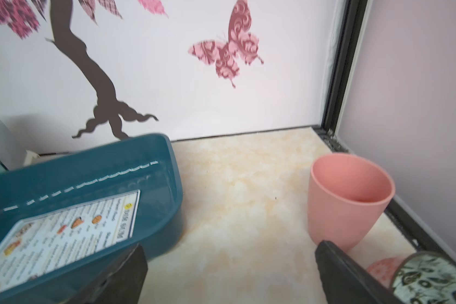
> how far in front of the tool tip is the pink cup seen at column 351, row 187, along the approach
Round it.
13 cm
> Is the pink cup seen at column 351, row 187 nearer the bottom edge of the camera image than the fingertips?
no
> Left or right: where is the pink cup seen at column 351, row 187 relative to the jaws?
right
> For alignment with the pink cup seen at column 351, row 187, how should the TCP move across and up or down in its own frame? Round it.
15 cm right, 6 cm down
